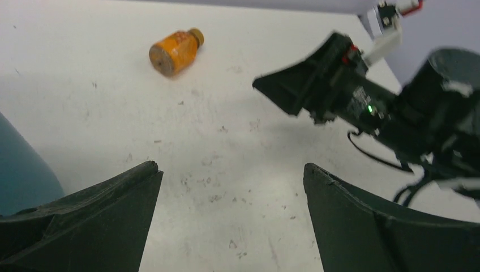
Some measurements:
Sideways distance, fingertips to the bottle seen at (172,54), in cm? 12 centimeters left.
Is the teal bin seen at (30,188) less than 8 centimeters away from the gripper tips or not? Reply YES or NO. NO.
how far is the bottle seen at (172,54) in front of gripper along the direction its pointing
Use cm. Approx. 32 centimeters.
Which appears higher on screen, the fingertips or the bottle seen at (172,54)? The bottle seen at (172,54).
